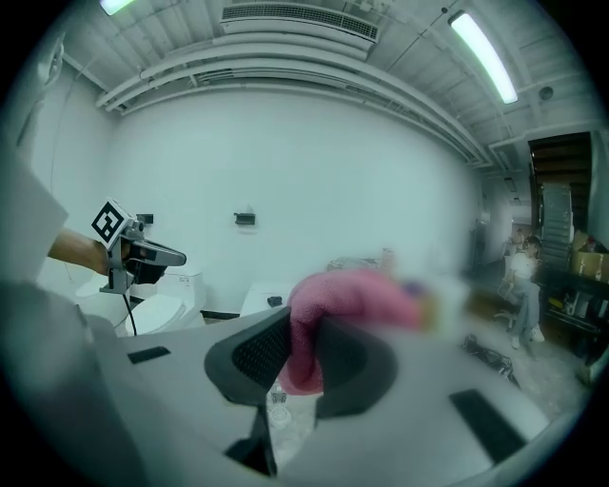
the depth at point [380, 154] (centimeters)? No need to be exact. 138 centimeters.
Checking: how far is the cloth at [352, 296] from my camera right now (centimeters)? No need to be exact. 9 centimeters.
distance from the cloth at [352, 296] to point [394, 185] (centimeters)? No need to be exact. 181 centimeters.
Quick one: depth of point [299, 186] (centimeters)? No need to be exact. 127 centimeters.
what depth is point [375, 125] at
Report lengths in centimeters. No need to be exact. 133 centimeters.
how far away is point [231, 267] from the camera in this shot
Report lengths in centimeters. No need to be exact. 126 centimeters.
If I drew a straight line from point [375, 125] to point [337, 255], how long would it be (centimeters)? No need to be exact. 160 centimeters.
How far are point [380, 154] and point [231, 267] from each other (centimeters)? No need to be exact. 197 centimeters.
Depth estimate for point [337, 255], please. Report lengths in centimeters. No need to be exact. 142 centimeters.
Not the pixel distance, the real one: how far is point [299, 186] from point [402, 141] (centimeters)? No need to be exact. 152 centimeters.
